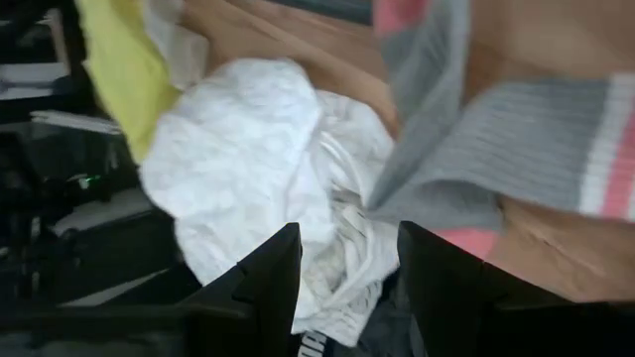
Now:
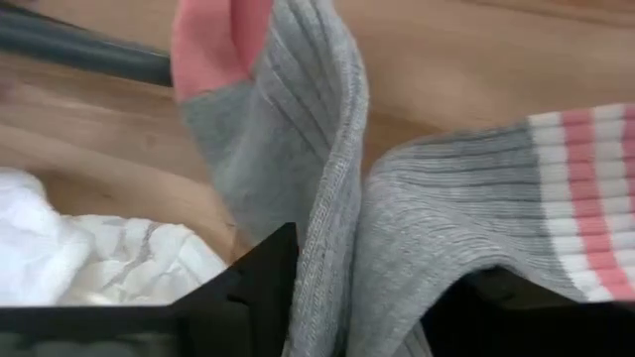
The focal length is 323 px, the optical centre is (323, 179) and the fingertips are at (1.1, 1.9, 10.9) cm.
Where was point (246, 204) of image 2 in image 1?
[404, 100]
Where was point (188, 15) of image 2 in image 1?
out of view
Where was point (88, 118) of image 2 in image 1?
[325, 32]
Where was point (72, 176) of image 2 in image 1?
[315, 65]
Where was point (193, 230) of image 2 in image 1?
[374, 108]
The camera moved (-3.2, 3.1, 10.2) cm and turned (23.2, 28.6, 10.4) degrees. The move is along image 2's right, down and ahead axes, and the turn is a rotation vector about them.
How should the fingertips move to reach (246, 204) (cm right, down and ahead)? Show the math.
Same point in image 1: (404, 100)
Lens distortion: small
With the camera's turn undone = (404, 100) rotated by (-23.2, -28.6, -10.4) degrees = (235, 237)
Shift in y = 237 - 204 = 33 px
Pixels from centre = 237 - 179 = 58 px
Depth = (focal length * move down - pixels from centre * move ahead) / shift = (323 * 3.1 - 58 * 10.2) / 33 = (1001.3 - 591.6) / 33 = 409.7 / 33 = 12.4 cm
Right of the camera = (x - centre x) * depth / focal length = (246 - 323) * 12.4 / 323 = -3.0 cm
Down from the camera = (y - centre y) * depth / focal length = (204 - 179) * 12.4 / 323 = 1.0 cm
Offset = (right, down, depth) - fingertips = (-3.0, 1.0, 12.4) - (1.1, 1.9, 10.9) = (-4.1, -0.9, 1.5) cm
Between the fingers? no
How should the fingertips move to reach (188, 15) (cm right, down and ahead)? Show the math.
Same point in image 1: out of view, so can't triangulate
Estimated depth: about 12.4 cm
Right of the camera: about -5.3 cm
Down from the camera: about -6.4 cm
Offset = (right, down, depth) - fingertips = (-5.3, -6.4, 12.4) - (1.1, 1.9, 10.9) = (-6.4, -8.3, 1.5) cm
Between the fingers? no
